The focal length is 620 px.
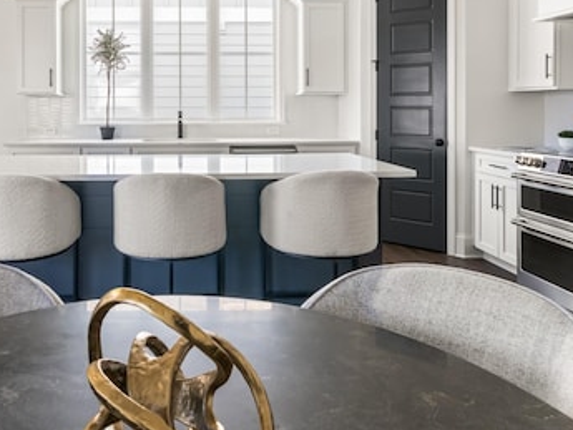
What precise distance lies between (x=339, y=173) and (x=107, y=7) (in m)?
4.26

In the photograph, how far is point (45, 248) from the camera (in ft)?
8.33

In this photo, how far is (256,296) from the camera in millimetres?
3104

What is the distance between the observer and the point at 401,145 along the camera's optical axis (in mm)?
5441

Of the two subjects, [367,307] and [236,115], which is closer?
[367,307]

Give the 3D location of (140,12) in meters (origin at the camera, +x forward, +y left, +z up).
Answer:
(5.99, 1.46, 2.04)

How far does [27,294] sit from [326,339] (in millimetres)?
607

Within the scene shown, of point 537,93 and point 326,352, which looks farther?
point 537,93

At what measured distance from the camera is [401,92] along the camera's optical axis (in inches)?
212

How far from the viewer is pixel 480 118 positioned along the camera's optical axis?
5083 millimetres

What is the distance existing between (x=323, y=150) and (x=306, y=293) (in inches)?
111

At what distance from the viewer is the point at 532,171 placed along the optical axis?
3.96 meters

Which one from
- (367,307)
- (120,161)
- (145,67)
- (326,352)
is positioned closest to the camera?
(326,352)

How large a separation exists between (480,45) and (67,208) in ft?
12.1

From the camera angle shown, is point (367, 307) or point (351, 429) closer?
point (351, 429)

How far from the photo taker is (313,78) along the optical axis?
5957 mm

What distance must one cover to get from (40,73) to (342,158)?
3.39 m

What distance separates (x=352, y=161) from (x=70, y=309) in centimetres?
243

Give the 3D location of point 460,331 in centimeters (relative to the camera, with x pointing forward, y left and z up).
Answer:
(110, -28, -19)

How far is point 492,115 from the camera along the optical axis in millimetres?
5104

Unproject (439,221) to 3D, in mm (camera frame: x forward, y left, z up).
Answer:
(5270, -1207, -46)

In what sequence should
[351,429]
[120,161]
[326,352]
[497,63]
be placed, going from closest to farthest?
[351,429], [326,352], [120,161], [497,63]

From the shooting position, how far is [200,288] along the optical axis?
309 centimetres
